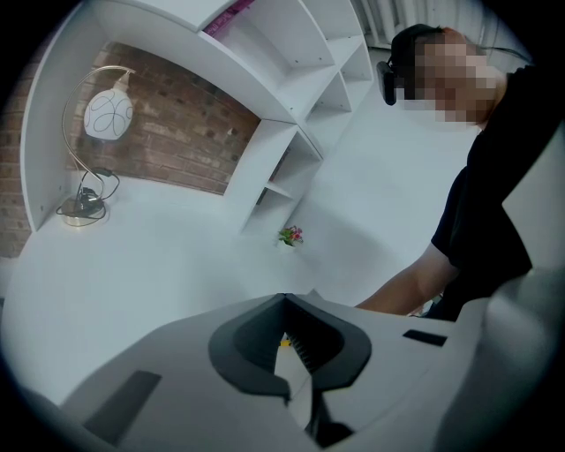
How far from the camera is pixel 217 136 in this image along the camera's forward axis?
1.728 feet

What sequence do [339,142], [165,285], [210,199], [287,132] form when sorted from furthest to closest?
[339,142]
[210,199]
[287,132]
[165,285]

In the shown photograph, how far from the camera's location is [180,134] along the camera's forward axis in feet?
1.347

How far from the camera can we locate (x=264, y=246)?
24.12 inches

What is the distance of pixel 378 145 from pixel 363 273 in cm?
78.4

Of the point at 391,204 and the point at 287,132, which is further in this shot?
the point at 391,204

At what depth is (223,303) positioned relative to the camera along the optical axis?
0.280 m

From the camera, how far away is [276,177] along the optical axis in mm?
809

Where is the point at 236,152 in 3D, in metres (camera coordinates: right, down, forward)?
(-0.253, -0.392, 0.644)

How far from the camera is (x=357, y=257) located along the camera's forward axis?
70.6 cm

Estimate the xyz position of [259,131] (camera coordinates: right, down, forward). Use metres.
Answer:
(-0.104, -0.425, 0.526)

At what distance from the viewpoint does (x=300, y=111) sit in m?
0.399

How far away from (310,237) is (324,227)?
0.119 meters

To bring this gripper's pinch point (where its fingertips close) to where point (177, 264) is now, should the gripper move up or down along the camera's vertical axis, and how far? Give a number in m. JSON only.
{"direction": "down", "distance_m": 0.052}

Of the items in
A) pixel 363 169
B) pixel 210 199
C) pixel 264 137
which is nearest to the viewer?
pixel 264 137

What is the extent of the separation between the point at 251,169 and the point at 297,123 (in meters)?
0.264

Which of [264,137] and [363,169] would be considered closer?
[264,137]

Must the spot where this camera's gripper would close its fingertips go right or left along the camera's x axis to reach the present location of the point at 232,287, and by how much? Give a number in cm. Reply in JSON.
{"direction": "left", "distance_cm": 14.7}

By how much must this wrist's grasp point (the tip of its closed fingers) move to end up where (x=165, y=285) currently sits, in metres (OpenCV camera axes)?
(-0.273, 0.085, 0.116)

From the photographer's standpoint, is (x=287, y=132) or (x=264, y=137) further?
(x=264, y=137)

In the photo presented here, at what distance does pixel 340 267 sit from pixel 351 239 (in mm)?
187

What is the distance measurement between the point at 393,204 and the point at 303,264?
0.599 meters

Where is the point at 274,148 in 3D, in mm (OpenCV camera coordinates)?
(-31, -296, 475)

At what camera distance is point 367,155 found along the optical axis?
0.680 meters

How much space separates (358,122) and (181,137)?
3.419 feet

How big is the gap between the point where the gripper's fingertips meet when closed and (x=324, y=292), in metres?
0.839

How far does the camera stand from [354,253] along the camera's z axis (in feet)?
2.354
